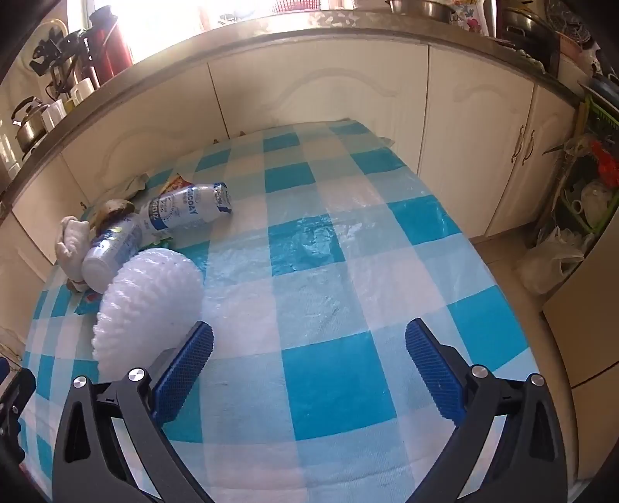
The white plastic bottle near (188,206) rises 4 cm from the tabletop.
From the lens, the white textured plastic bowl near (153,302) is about 11 cm away.
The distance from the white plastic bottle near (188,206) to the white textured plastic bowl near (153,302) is 11 cm.
